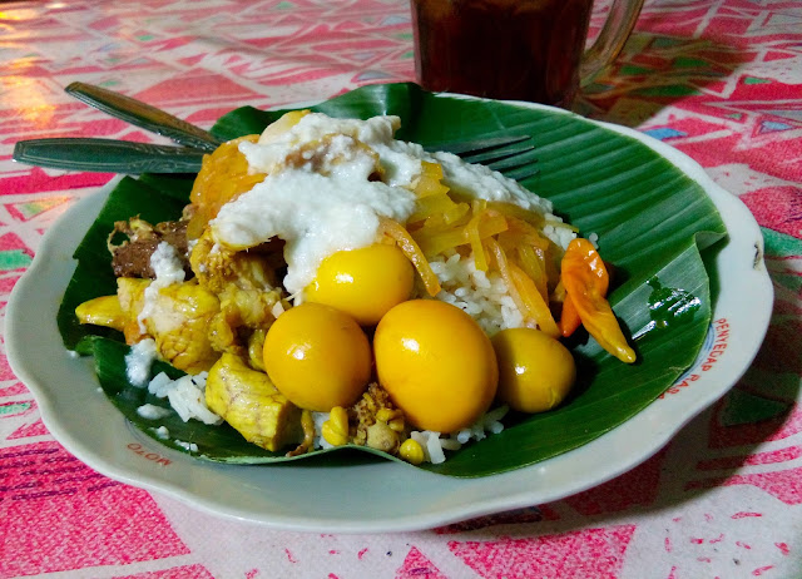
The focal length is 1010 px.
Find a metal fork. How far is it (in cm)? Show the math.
Position in the image: (202, 143)
Opposite edges: (18, 143), (533, 158)
Size in pixels = √((533 - 18)² + (158 - 143)²) = 515 px
Actual size ≈ 18.4 cm
Depth = focal length × actual size / size in pixels = 1010 × 18.4 / 515 = 36.1 cm
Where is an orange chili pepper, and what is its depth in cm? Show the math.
Position in the image: (592, 298)
Opposite edges: (570, 242), (622, 361)
Size in pixels = √((622 - 570)² + (361 - 242)²) = 130 px
Actual size ≈ 3.8 cm
Depth = focal length × actual size / size in pixels = 1010 × 3.8 / 130 = 29.5 cm
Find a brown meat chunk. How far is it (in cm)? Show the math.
Position in the image: (145, 246)
Opposite edges: (112, 252), (186, 237)
Size in pixels = √((186 - 112)² + (252 - 237)²) = 76 px
Actual size ≈ 2.4 cm
Depth = focal length × actual size / size in pixels = 1010 × 2.4 / 76 = 31.9 cm
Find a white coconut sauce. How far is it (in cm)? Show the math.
Position in the image: (341, 191)
Opposite edges: (221, 208), (546, 201)
Size in pixels = √((546 - 221)² + (208 - 201)²) = 325 px
Actual size ≈ 9.5 cm
Depth = focal length × actual size / size in pixels = 1010 × 9.5 / 325 = 29.5 cm
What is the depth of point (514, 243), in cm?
30.8
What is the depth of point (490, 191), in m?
0.32
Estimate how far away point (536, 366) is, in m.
0.27
